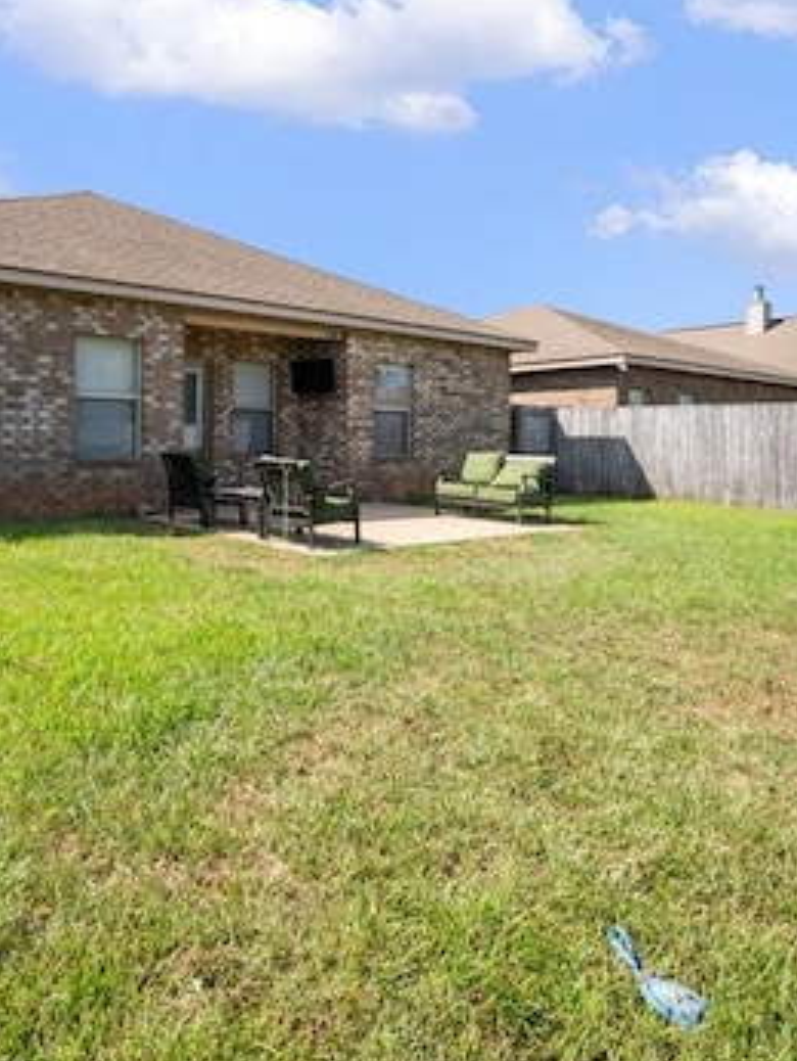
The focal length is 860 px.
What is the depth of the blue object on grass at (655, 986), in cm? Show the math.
Edges: (605, 935), (704, 1020)
True span ≈ 32.0 cm
Span in the image = sqrt((704 - 605)^2 + (1020 - 935)^2) = 130 px
Depth = focal length * true span / span in the image = 860 * 32.0 / 130 = 211.7 cm
